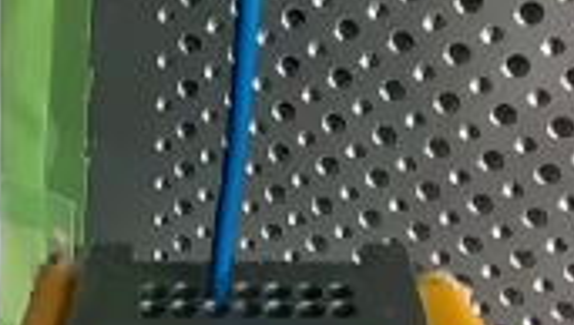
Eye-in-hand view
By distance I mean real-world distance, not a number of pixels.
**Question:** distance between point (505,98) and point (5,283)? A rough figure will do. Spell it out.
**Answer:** twenty-seven centimetres

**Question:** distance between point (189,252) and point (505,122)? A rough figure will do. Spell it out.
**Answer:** sixteen centimetres

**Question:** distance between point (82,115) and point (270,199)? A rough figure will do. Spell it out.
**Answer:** nine centimetres

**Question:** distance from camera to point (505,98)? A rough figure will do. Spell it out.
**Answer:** thirty-six centimetres

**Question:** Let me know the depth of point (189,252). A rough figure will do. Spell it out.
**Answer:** forty-five centimetres

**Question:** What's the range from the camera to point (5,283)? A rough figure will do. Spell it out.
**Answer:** fifty centimetres

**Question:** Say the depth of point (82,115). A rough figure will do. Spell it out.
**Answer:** forty-two centimetres

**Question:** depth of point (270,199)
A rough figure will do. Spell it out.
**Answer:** forty-two centimetres

